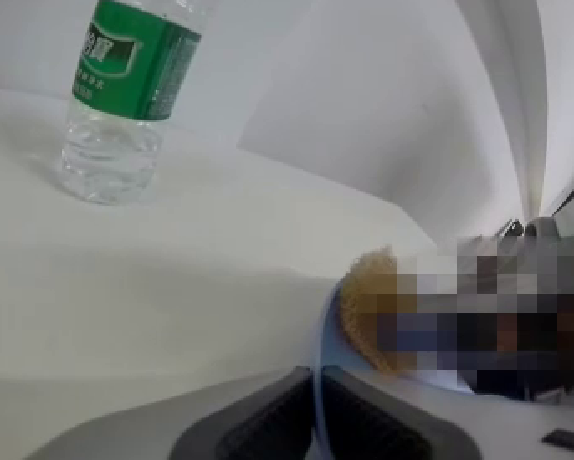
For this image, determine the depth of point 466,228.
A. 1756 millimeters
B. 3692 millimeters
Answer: A. 1756 millimeters
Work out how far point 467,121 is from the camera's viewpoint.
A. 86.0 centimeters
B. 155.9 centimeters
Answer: A. 86.0 centimeters
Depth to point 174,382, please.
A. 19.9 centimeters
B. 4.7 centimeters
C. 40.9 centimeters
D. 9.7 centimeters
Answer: D. 9.7 centimeters
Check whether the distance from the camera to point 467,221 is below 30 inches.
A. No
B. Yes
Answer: A. No
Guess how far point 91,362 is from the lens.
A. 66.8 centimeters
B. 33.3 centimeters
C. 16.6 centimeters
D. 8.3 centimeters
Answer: D. 8.3 centimeters
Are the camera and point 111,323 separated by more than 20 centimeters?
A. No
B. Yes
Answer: A. No
